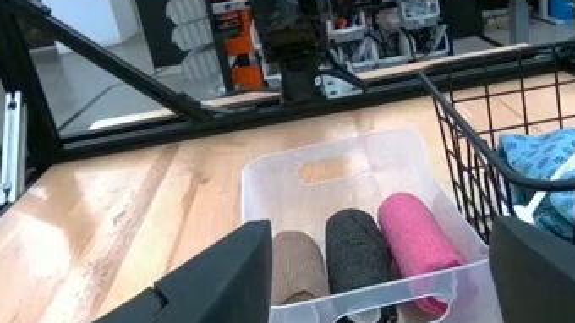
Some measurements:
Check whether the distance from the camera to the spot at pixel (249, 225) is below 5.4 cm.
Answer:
no
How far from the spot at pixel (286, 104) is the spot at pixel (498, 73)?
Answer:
302 mm
